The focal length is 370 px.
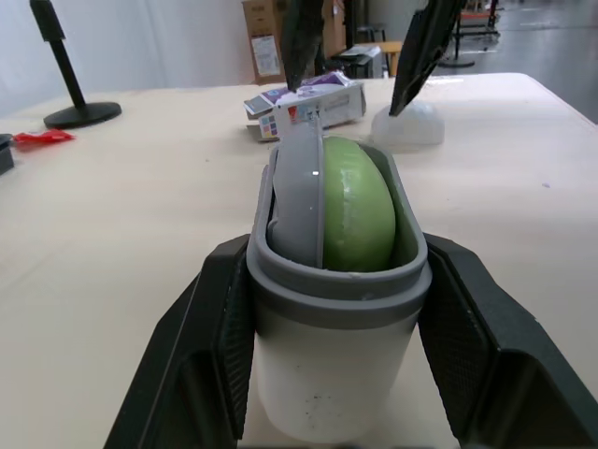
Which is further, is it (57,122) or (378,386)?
(57,122)

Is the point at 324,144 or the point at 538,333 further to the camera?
the point at 324,144

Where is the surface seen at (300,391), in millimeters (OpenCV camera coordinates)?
(0, 42, 91)

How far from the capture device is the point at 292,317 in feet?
0.235

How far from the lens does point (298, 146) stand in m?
0.086

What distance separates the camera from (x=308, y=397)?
0.091 m

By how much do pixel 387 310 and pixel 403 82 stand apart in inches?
6.09

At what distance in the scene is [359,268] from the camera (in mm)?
81

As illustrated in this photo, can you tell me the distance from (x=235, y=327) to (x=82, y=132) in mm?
520

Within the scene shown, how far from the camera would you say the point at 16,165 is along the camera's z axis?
39.1cm

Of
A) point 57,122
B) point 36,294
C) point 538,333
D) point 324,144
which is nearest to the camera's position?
point 538,333

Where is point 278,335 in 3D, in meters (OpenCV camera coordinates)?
(-0.005, 0.024, 0.078)

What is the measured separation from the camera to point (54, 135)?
0.439m

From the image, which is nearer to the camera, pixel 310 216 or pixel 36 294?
pixel 310 216

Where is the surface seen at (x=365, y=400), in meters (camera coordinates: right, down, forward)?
(0.017, 0.046, 0.095)

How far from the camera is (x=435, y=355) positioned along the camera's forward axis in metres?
0.079

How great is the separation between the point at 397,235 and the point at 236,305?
0.041m

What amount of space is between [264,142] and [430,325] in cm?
32.0

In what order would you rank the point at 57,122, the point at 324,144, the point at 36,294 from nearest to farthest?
the point at 324,144 → the point at 36,294 → the point at 57,122

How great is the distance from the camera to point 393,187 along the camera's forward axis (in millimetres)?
93

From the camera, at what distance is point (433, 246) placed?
0.079 metres

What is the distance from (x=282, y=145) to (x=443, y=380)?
6.4 cm

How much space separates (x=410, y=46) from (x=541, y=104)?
1.016ft
